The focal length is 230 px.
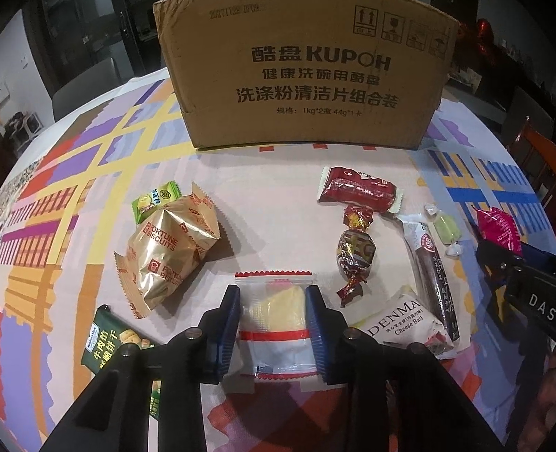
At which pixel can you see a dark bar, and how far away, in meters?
[436, 271], 0.113 meters

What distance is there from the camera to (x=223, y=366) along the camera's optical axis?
0.066 metres

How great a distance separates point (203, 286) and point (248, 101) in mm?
144

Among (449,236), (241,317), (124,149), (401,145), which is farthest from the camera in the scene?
(124,149)

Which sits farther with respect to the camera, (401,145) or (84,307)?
(401,145)

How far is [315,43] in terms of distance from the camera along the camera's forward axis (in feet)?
0.386

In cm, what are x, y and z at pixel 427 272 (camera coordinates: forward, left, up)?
(11.7, -9.4, -2.9)

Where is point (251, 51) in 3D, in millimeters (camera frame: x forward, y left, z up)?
(124, 18, 124)

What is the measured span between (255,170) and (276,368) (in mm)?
149

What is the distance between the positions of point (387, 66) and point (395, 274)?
0.505 ft

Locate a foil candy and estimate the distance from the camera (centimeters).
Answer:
(356, 253), 12.3 centimeters

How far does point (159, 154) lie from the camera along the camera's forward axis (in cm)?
21.1

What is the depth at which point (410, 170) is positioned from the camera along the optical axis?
18.4 cm

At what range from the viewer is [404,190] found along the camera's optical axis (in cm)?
17.0

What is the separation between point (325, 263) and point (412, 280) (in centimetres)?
6.2

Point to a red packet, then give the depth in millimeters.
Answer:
[359,189], 149 millimeters

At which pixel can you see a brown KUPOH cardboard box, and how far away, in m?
(308, 70), 0.137 m

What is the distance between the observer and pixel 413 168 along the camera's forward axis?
185mm

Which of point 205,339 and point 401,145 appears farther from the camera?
point 401,145

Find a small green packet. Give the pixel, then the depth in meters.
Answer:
[154,202], 0.157 meters

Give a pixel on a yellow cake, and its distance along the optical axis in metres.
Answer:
(277, 312), 0.111 metres

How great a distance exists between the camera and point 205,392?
0.096 meters

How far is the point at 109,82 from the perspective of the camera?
50.8cm
